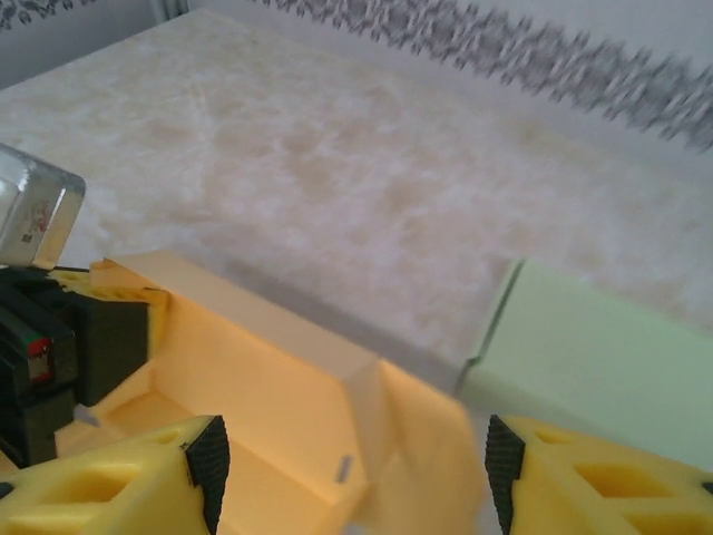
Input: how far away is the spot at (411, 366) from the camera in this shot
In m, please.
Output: 0.313 m.
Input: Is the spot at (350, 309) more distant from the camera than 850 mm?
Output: No.
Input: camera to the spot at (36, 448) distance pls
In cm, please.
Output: 17.5 cm.
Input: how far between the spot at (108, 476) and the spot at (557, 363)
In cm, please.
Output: 26.4 cm.
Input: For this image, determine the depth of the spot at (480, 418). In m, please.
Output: 0.291 m.
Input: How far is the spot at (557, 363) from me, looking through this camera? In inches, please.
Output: 10.8 in.
